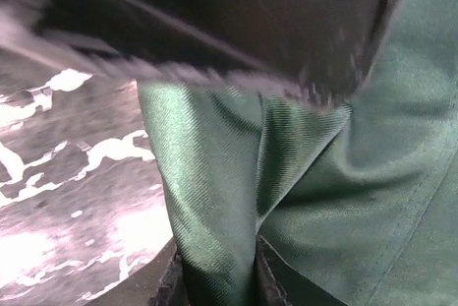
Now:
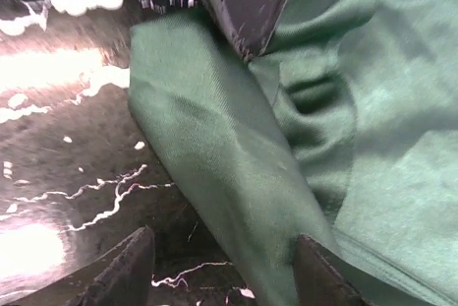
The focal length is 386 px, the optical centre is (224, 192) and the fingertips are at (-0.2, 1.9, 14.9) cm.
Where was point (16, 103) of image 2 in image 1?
[33, 183]
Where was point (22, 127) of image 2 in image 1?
[40, 204]
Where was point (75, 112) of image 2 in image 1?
[80, 188]
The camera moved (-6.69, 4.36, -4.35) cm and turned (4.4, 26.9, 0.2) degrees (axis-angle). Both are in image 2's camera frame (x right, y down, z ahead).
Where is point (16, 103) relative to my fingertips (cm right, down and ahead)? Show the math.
Same point in image 1: (33, 183)
Lens distortion: small
Corrected for the turn = (33, 183) rotated by (-4.4, -26.9, -0.2) degrees = (-293, 218)
Disparity in x = -293 − 16 = -309 px
Pixels from centre = -293 − 224 = -517 px
Depth = (focal length × move right − pixels from centre × move ahead) ÷ disparity = (386 × (-6.69) − (-517) × (-4.35)) ÷ (-309) = (-2582.34 − 2248.95) ÷ (-309) = -4831.29 ÷ (-309) = 15.6 cm
Right of the camera = (x − centre x) × depth ÷ focal length = (16 − 224) × 15.6 ÷ 386 = -8.4 cm
Down from the camera = (y − centre y) × depth ÷ focal length = (103 − 192) × 15.6 ÷ 386 = -3.6 cm
From the fingertips = (right, down, depth) − fingertips = (-8.4, -3.6, 15.6) − (-0.2, 1.9, 14.9) = (-8.2, -5.5, 0.7) cm
Is that point where the fingertips would close? no
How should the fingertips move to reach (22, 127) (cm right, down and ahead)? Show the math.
Same point in image 1: (40, 204)
Lens distortion: small
Corrected for the turn = (40, 204) rotated by (-4.4, -26.9, -0.2) degrees = (-280, 249)
Disparity in x = -280 − 22 = -302 px
Pixels from centre = -280 − 224 = -504 px
Depth = (focal length × move right − pixels from centre × move ahead) ÷ disparity = (386 × (-6.69) − (-504) × (-4.35)) ÷ (-302) = (-2582.34 − 2192.4) ÷ (-302) = -4774.74 ÷ (-302) = 15.8 cm
Right of the camera = (x − centre x) × depth ÷ focal length = (22 − 224) × 15.8 ÷ 386 = -8.3 cm
Down from the camera = (y − centre y) × depth ÷ focal length = (127 − 192) × 15.8 ÷ 386 = -2.7 cm
From the fingertips = (right, down, depth) − fingertips = (-8.3, -2.7, 15.8) − (-0.2, 1.9, 14.9) = (-8.1, -4.6, 0.9) cm
Is that point where the fingertips would close? no
